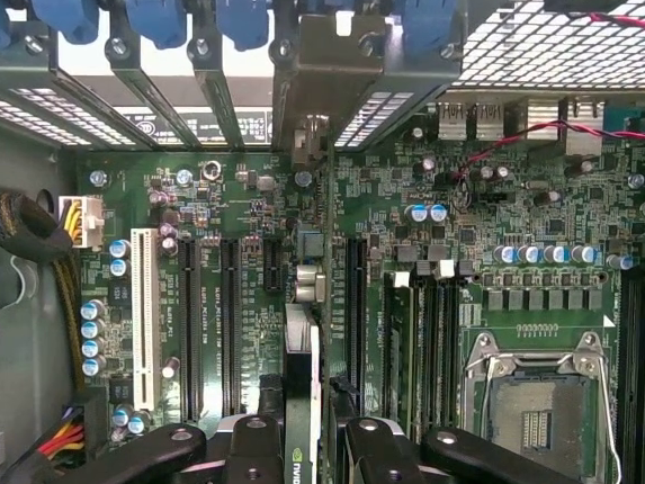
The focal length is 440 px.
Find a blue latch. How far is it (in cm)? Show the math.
Position in the image: (154, 5)
Edge pixels: (129, 15), (182, 7)
Size in pixels = sqrt((182 - 129)^2 + (15 - 7)^2) = 54 px
Real size ≈ 1.2 cm
Distance from the camera = focal length * real size / size in pixels = 440 * 1.2 / 54 = 9.8 cm
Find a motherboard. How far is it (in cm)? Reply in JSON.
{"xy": [150, 202], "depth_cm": 21.7}
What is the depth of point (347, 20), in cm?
10.6
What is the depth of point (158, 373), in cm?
21.5
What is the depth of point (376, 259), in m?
0.22
